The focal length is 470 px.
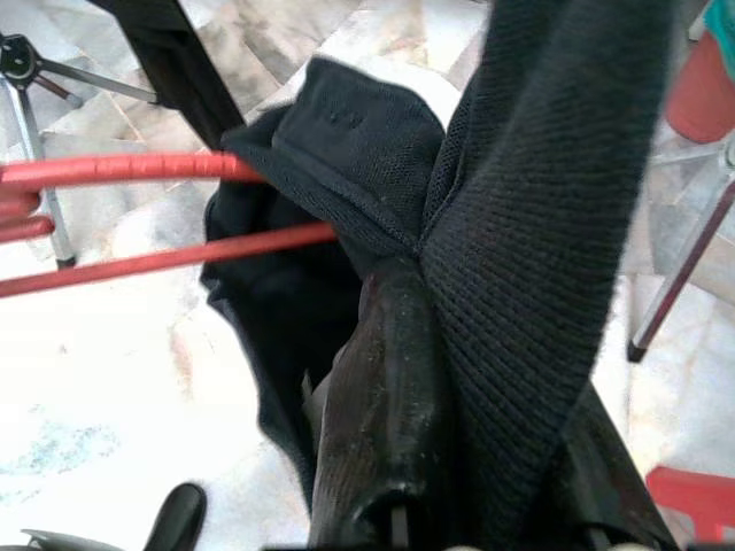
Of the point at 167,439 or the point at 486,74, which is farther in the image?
the point at 167,439

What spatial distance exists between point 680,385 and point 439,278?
34.44 inches

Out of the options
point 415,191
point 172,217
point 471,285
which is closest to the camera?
point 471,285

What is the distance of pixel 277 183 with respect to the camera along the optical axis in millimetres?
114

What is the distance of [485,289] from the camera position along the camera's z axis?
0.205 feet

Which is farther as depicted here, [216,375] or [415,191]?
[216,375]

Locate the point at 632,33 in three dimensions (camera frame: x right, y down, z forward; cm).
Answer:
(4.2, -3.7, 7.2)

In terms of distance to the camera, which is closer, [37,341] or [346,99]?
[346,99]

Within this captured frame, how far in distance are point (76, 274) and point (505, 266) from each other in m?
0.148

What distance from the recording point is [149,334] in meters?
0.783

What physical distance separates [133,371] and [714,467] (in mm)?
937

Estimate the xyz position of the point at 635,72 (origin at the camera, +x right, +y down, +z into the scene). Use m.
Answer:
(0.042, -0.031, 0.071)

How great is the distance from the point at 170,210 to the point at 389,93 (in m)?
0.843

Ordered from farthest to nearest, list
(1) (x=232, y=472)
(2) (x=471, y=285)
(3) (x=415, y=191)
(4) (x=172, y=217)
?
1. (4) (x=172, y=217)
2. (1) (x=232, y=472)
3. (3) (x=415, y=191)
4. (2) (x=471, y=285)

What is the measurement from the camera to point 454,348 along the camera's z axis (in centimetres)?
6.3

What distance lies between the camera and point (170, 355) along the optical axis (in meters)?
0.770

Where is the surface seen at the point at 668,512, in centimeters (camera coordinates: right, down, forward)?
(45.7, 36.8, 69.6)

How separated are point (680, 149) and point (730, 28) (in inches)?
8.98

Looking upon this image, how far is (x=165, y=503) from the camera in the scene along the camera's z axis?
0.664m

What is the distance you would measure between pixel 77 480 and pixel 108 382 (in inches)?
5.75

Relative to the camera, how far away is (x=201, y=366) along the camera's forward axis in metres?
0.763

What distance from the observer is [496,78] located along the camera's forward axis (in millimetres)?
73

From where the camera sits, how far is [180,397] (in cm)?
74.3
